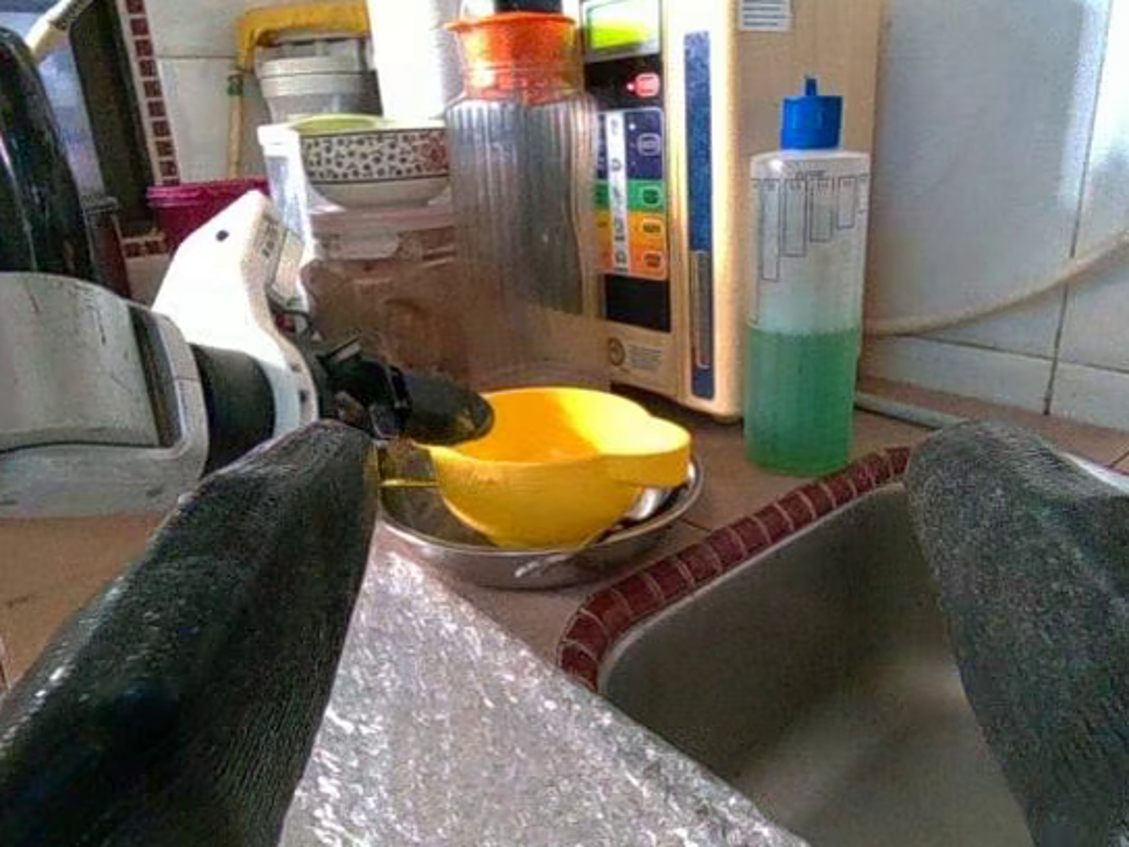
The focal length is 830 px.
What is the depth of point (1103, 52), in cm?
46.5
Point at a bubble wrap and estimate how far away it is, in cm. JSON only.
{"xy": [478, 789], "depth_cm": 23.7}
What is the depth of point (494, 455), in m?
0.425
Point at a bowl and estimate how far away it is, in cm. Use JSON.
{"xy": [362, 158], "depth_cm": 52.1}
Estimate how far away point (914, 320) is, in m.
0.580
